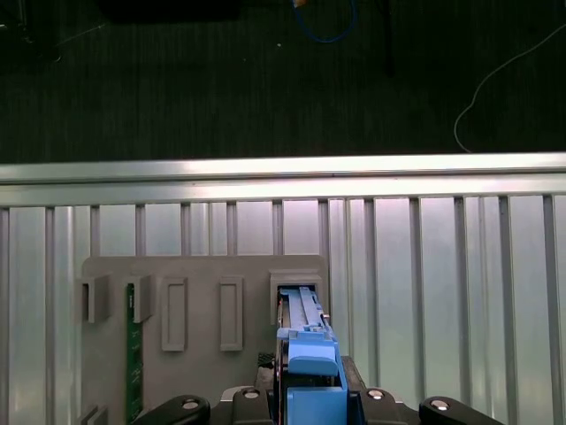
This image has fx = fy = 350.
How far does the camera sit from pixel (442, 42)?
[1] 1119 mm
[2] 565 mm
1
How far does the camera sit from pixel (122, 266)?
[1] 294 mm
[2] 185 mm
1
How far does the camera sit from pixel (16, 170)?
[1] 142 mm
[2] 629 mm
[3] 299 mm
3
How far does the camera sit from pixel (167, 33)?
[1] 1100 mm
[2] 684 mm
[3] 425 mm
1
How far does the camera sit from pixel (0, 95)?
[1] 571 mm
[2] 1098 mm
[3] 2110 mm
2
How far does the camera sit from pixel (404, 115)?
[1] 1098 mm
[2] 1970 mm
1
